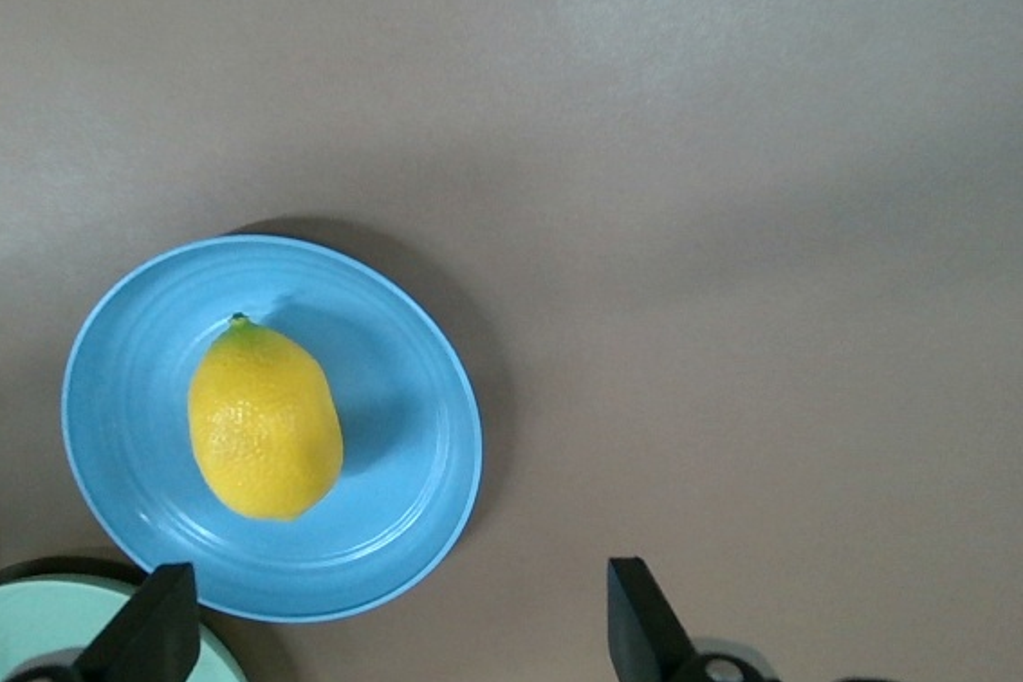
which of the lemon and the blue plate @ (396, 511) does the camera see from farther away The blue plate
